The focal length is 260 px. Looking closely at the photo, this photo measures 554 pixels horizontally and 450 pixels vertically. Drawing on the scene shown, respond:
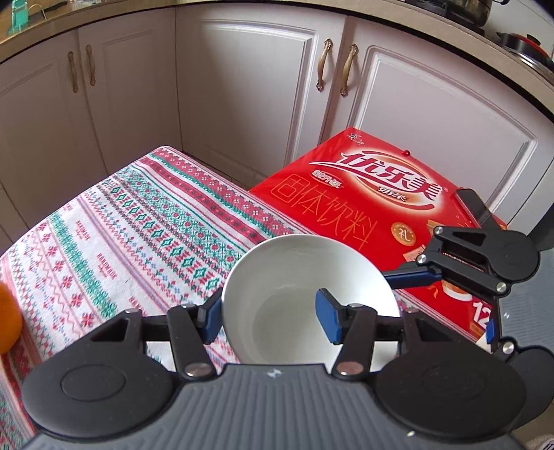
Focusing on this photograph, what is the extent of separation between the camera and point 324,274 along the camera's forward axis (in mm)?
178

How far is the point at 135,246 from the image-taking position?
0.25 meters

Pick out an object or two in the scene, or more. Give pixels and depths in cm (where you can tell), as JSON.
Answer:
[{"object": "patterned tablecloth", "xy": [139, 235], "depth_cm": 25.4}, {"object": "orange", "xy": [9, 318]}, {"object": "red drink box", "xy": [374, 204], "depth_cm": 34.9}, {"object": "white bowl", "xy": [305, 287], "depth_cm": 17.8}]

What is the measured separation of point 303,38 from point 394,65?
9.10 inches

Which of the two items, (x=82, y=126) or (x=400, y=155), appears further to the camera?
(x=82, y=126)

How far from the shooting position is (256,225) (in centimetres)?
28.3

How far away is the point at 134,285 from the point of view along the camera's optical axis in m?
0.22

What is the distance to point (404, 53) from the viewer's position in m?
0.41

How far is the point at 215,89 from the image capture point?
2.553 feet

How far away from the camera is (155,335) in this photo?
3.44 inches

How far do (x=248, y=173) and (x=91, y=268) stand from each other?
0.79 m

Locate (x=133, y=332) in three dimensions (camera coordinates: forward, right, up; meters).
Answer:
(0.074, -0.048, -0.034)

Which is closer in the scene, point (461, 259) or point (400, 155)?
point (461, 259)

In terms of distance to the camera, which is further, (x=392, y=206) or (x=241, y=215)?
(x=392, y=206)

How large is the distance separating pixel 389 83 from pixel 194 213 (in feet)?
1.71

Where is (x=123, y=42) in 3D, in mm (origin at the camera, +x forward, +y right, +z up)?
(550, -488, 614)

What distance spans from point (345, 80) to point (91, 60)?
749 millimetres

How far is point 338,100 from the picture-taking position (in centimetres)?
58.9
